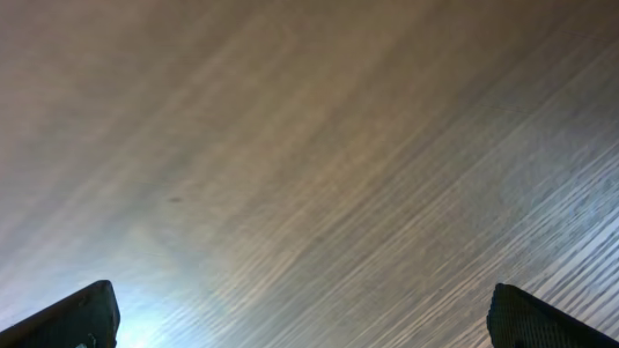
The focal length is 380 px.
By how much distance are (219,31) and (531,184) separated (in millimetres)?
229

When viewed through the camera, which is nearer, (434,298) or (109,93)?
(434,298)

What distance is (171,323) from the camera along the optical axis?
26.4cm

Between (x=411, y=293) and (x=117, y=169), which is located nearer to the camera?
(x=411, y=293)

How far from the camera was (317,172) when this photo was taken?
25.1 centimetres

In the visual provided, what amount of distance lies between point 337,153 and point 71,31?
0.21 meters

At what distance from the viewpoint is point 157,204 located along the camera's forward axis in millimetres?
264

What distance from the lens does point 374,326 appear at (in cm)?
24.9

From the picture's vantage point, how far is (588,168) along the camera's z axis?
0.23 m

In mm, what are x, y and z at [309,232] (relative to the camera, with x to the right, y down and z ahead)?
(0, 39, 252)

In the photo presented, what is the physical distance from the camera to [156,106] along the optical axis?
0.26 m

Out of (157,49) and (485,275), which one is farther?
(157,49)

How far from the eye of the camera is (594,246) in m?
0.23

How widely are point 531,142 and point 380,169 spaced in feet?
0.32

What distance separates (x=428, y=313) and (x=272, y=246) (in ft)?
0.36

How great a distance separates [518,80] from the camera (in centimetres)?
23.6

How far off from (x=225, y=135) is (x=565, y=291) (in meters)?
0.24

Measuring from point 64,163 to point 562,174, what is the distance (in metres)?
0.34

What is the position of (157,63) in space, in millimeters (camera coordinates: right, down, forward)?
(-107, -79, 262)

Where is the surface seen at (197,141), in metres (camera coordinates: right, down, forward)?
(-0.078, -0.023, 0.260)

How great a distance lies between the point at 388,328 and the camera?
0.25m
